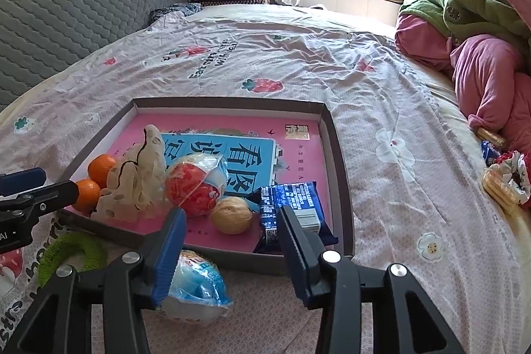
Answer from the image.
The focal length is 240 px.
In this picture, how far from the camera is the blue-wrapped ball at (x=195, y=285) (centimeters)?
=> 11.8 centimeters
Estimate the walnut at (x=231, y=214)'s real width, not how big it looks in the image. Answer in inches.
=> 1.4 inches
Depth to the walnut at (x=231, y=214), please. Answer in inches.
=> 7.1 inches
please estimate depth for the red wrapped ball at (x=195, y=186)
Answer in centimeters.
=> 18.1 centimeters
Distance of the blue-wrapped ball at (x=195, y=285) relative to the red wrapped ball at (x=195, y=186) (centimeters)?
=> 8.1 centimeters
